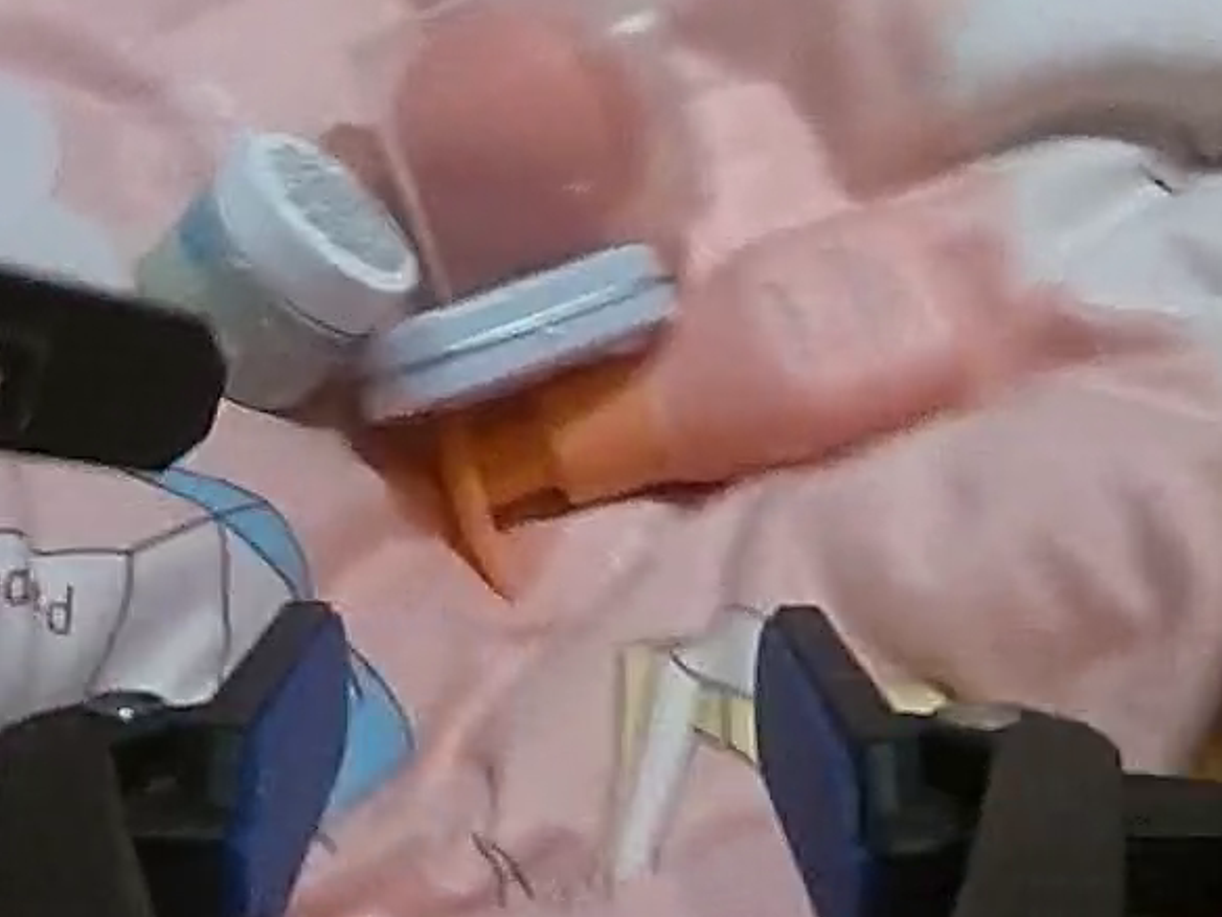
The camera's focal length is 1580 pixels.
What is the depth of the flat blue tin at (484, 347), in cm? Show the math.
Physical size ~ 5.9 cm
Edge pixels: (365, 388), (672, 283)
Size in the image = sqrt((672 - 365)**2 + (388 - 283)**2) = 324 px
Depth = focal length * physical size / size in the image = 1580 * 5.9 / 324 = 28.8 cm
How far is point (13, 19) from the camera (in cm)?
31.6
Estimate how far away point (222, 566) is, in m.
0.237
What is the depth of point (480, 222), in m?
0.290
